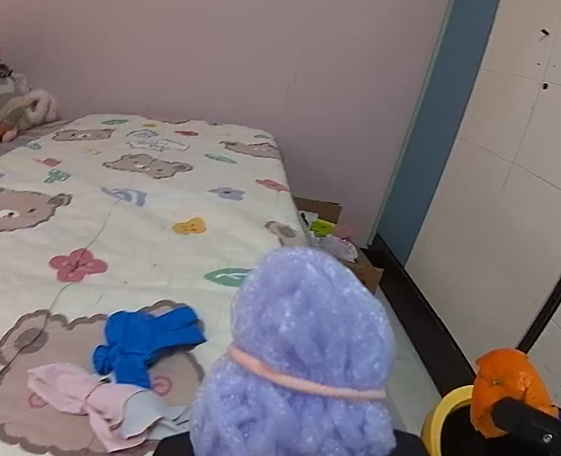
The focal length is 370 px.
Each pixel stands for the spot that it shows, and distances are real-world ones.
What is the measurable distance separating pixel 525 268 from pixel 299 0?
1.39 m

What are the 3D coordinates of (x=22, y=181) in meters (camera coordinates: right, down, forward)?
(-0.580, -0.142, 0.699)

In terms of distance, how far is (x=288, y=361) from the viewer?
0.08 m

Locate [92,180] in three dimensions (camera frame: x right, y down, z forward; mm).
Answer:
(-414, -124, 756)

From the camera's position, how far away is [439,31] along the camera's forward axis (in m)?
1.53

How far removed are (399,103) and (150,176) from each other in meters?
1.31

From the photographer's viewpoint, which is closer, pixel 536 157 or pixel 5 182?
pixel 5 182

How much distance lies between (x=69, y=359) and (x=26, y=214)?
391 mm

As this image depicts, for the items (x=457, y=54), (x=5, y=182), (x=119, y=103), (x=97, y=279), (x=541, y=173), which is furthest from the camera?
(x=119, y=103)

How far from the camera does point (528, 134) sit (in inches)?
38.33

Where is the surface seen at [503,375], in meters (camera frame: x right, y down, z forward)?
(0.131, 0.079, 0.176)

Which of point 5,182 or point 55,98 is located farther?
point 55,98

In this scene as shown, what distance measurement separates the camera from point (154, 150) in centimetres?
106.8

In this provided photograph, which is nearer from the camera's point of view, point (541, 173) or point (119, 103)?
point (541, 173)

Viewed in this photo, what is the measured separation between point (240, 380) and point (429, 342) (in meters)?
1.42

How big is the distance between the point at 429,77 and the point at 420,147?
1.205 ft

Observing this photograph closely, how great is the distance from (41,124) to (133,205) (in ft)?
3.64

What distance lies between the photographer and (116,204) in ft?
2.07

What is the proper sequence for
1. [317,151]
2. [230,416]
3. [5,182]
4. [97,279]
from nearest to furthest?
[230,416], [97,279], [5,182], [317,151]

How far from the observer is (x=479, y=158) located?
3.972 feet

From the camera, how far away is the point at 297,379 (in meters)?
0.08

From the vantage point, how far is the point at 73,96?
1474 millimetres

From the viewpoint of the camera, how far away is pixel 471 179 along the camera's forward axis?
1238 millimetres
